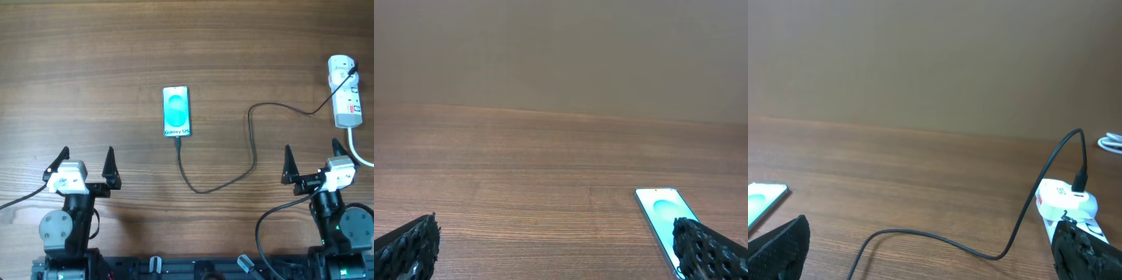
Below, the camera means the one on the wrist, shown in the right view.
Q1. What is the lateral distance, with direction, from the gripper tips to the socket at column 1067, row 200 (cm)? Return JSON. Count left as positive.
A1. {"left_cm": -17.4}

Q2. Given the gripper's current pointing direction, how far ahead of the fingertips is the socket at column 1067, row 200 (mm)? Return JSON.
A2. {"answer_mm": 192}

